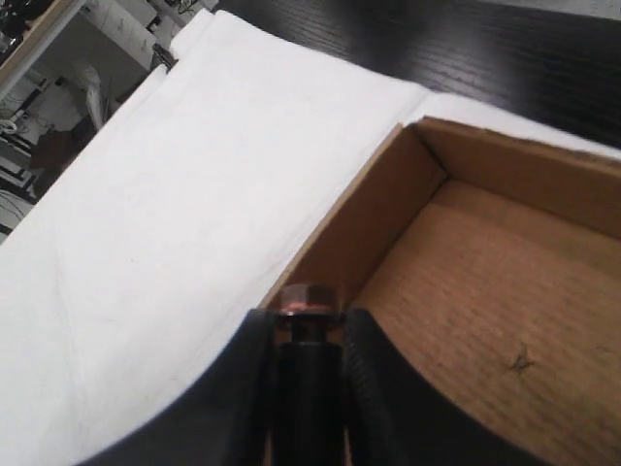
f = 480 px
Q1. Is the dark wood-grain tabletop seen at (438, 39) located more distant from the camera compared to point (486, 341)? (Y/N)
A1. Y

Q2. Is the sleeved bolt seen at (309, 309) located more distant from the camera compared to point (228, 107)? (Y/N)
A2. N

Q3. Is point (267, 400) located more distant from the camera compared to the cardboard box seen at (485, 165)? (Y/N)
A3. N

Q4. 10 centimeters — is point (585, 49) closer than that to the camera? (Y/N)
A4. N

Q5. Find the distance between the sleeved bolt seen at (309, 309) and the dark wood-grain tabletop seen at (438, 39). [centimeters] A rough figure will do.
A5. approx. 24 centimeters

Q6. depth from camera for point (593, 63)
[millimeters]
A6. approx. 221 millimeters

